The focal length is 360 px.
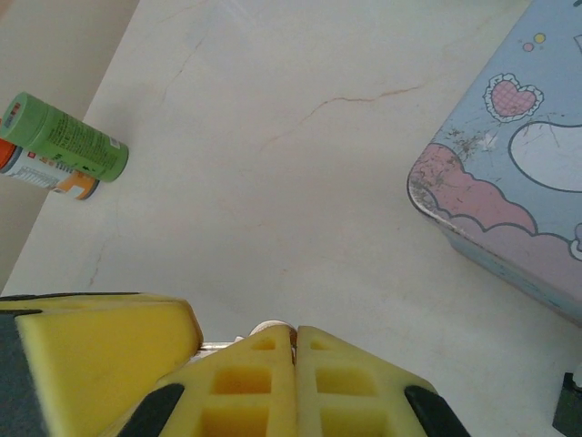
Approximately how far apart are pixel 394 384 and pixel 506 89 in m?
0.114

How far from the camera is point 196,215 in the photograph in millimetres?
310

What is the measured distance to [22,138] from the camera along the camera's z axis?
0.330m

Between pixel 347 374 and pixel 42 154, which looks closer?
pixel 347 374

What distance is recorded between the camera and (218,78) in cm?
35.6

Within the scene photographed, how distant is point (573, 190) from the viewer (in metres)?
0.107

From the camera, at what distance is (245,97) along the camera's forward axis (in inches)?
12.71

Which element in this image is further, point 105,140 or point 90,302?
point 105,140

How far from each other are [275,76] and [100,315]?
10.60 inches

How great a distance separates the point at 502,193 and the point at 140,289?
0.298m

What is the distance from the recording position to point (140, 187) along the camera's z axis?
1.223 ft

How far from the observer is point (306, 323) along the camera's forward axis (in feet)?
0.729

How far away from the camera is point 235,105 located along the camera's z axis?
0.327 meters

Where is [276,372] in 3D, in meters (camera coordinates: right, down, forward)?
(-0.002, 0.030, 0.069)

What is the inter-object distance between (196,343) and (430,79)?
0.213m

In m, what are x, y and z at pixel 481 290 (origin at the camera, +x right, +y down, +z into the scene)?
(0.095, 0.036, 0.176)

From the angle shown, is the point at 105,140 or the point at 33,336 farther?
the point at 105,140

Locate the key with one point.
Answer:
(265, 326)
